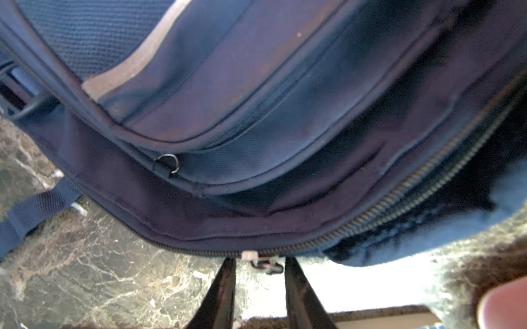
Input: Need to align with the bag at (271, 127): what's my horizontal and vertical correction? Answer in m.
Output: right: 0.007 / up: 0.060
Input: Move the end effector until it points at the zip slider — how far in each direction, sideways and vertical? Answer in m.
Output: left: 0.002 / up: 0.023
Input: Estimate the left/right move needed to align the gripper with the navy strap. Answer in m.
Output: left: 0.168
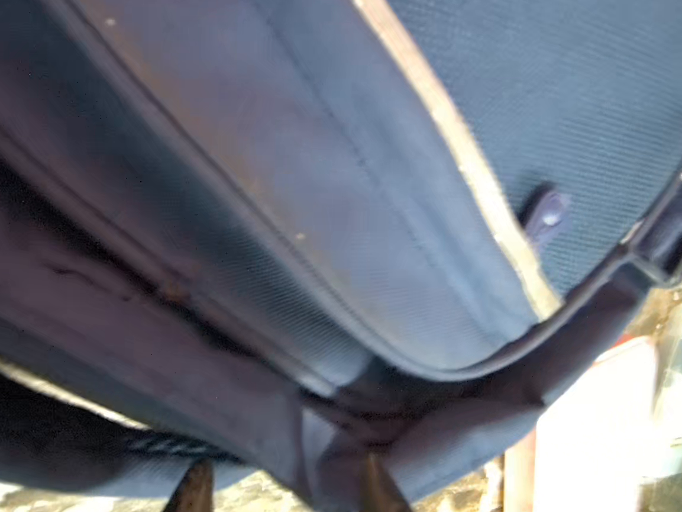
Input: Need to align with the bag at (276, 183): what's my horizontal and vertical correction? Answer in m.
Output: left: 0.001 / up: 0.060
